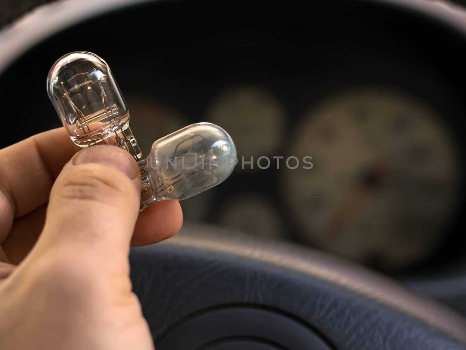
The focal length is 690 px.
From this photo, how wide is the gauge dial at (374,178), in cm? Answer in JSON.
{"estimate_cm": 10.0}
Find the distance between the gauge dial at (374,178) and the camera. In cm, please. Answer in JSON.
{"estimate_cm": 38.2}
